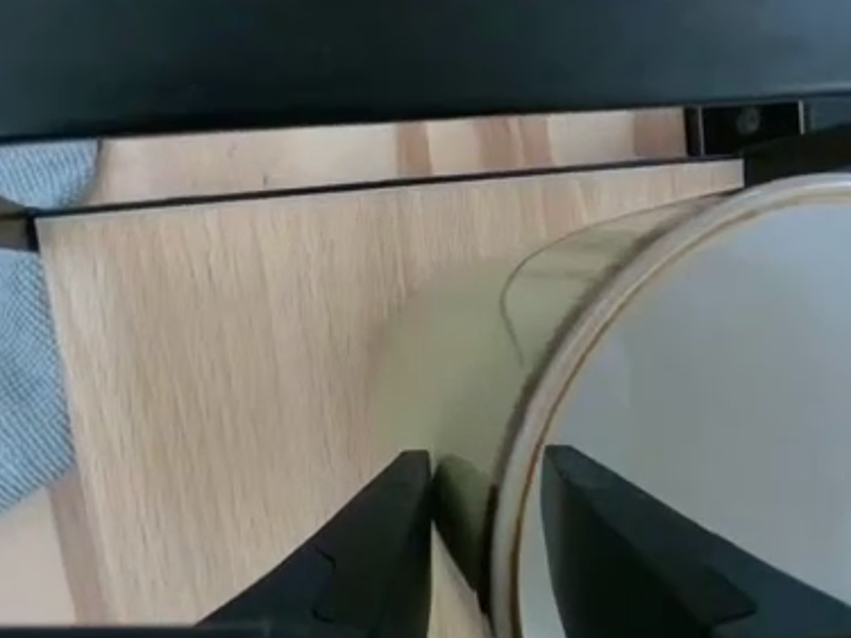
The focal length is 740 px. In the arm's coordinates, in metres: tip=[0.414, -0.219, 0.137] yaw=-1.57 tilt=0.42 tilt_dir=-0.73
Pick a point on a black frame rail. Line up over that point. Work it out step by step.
Black frame rail: pixel (361, 39)
Spot straight below the gripper: (484, 480)
Gap right in the picture ~ -0.027 m
Gap up in the picture ~ 0.046 m
Picture right, in the arm's axes = (cos(yaw), sin(yaw)) = (cos(-1.57), sin(-1.57)) = (0.001, -1.000)
Picture up, in the arm's axes = (-sin(yaw), cos(yaw)) = (1.000, 0.001)
Move = gap right * picture right + gap up * picture up = -0.027 * (0.001, -1.000) + 0.046 * (1.000, 0.001) = (0.046, 0.027) m
Goal = tip + move = (0.414, -0.219) + (0.046, 0.027) = (0.460, -0.192) m
Length of the move = sqrt(0.046**2 + 0.027**2) = 0.053 m
Already lined up (within 0.02 m)? 0.053 >= 0.02, so no
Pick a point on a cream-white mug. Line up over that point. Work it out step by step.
Cream-white mug: pixel (809, 471)
Spot straight below the gripper: (484, 480)
Gap right in the picture ~ 0.075 m
Gap up in the picture ~ -0.006 m
Picture right, in the arm's axes = (cos(yaw), sin(yaw)) = (cos(-1.57), sin(-1.57)) = (0.001, -1.000)
Picture up, in the arm's axes = (-sin(yaw), cos(yaw)) = (1.000, 0.001)
Move = gap right * picture right + gap up * picture up = 0.075 * (0.001, -1.000) + (-0.006) * (1.000, 0.001) = (-0.006, -0.075) m
Goal = tip + move = (0.414, -0.219) + (-0.006, -0.075) = (0.408, -0.294) m
Length of the move = sqrt((-0.006)**2 + (-0.075)**2) = 0.075 m
Already lined up (within 0.02 m)? 0.075 >= 0.02, so no
